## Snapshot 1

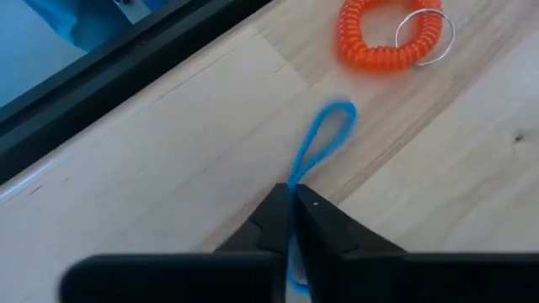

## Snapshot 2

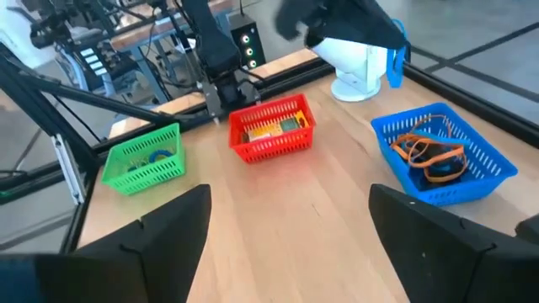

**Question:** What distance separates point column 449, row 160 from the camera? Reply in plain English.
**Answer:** The range from the camera to point column 449, row 160 is 13.8 inches.

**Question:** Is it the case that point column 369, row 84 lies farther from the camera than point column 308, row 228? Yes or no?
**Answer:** Yes

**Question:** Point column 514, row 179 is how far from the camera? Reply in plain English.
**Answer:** From where the picture was taken, point column 514, row 179 is about 14.0 inches away.

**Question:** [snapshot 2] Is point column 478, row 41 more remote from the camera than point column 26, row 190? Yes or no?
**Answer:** Yes

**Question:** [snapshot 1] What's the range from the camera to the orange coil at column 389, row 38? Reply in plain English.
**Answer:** The camera is separated from the orange coil at column 389, row 38 by 4.7 inches.

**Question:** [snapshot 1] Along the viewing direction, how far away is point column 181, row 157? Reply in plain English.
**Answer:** The picture puts point column 181, row 157 at a depth of 4.2 inches.

